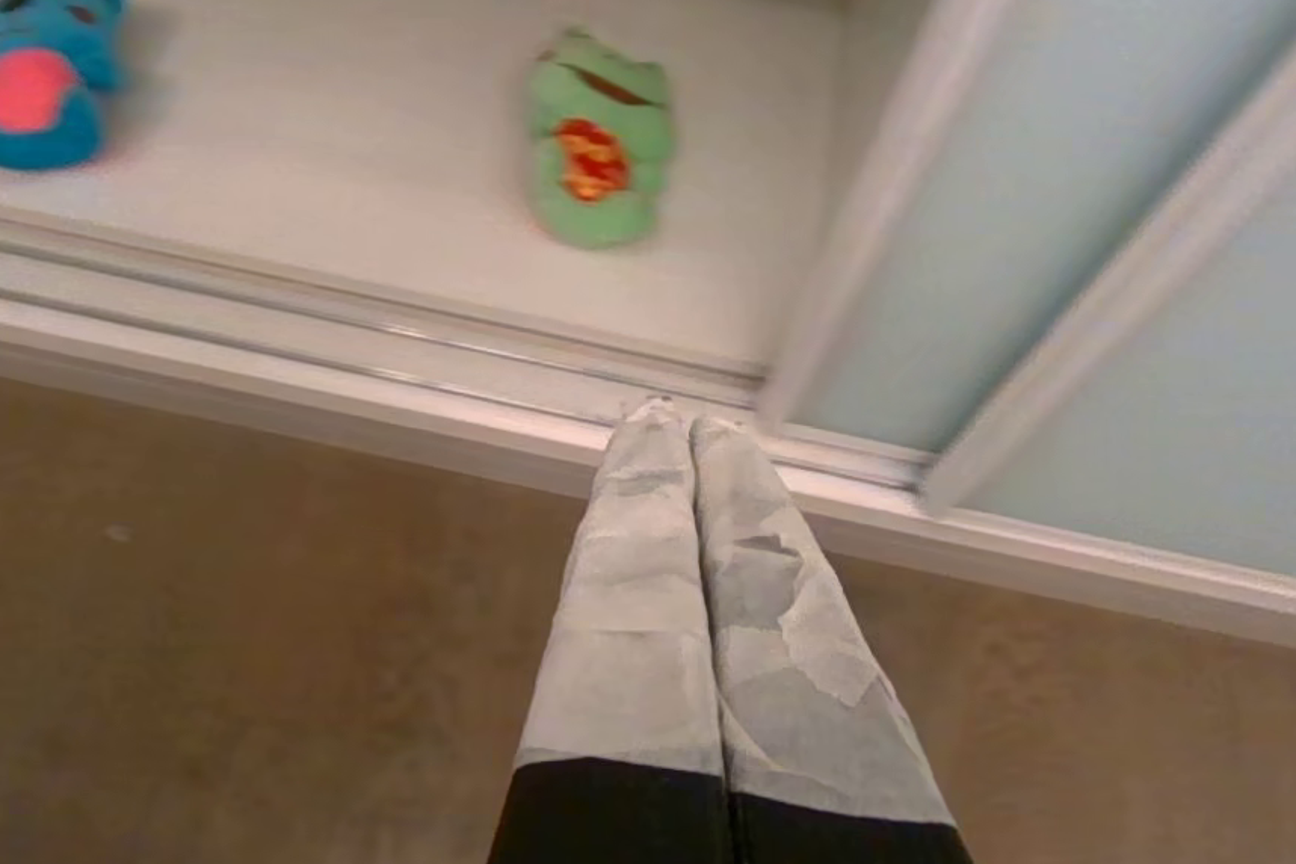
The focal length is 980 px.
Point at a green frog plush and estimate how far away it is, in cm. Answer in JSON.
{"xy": [598, 92], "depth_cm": 76.3}
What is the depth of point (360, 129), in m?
0.826
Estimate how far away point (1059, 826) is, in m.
0.723
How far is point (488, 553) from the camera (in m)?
0.763
